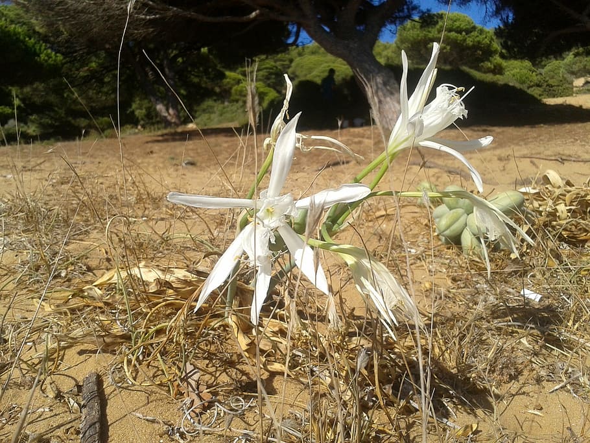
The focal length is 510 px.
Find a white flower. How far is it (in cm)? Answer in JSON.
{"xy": [270, 222], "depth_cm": 28.4}
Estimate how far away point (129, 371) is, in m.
0.338
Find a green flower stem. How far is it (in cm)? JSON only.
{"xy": [351, 206], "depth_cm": 31.4}
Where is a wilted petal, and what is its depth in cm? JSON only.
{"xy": [378, 286], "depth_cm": 27.4}
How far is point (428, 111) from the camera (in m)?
0.316
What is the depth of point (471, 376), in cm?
35.7
